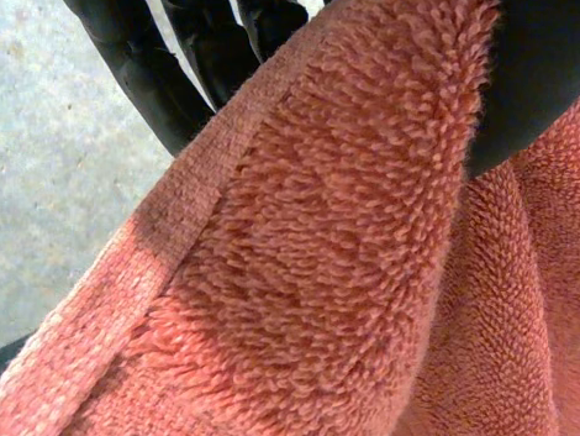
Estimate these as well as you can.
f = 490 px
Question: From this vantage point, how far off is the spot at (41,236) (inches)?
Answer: 24.4

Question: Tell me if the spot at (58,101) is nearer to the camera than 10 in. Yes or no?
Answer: No.

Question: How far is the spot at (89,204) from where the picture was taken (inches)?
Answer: 24.9

